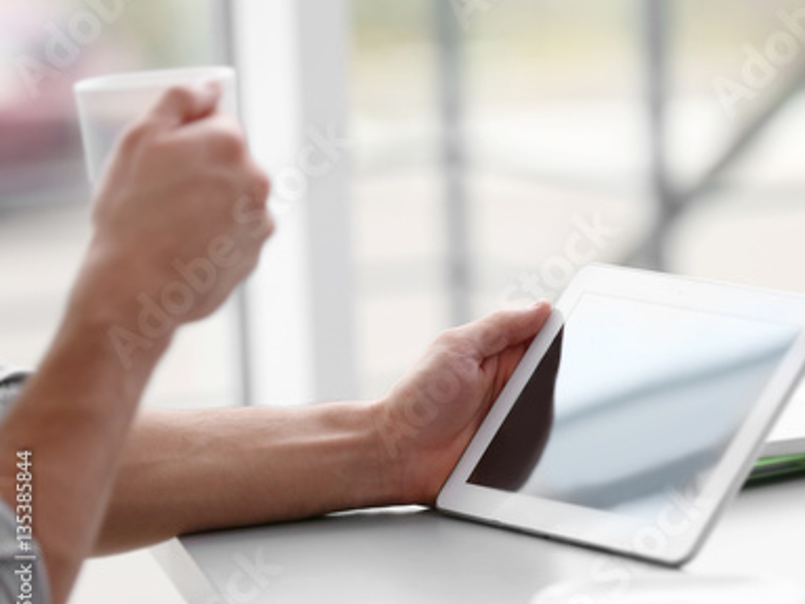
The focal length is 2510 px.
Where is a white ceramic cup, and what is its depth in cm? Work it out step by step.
Pixel: (133, 103)
Endpoints: (80, 126), (231, 68)
Span in pixels = sqrt((231 - 80)^2 + (126 - 68)^2) = 162 px
Real span ≈ 9.1 cm
Depth = focal length * real span / span in pixels = 2510 * 9.1 / 162 = 141.0 cm
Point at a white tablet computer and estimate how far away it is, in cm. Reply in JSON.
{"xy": [638, 412], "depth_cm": 150.6}
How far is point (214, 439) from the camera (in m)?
1.584
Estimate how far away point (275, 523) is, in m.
1.562
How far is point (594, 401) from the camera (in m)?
1.538
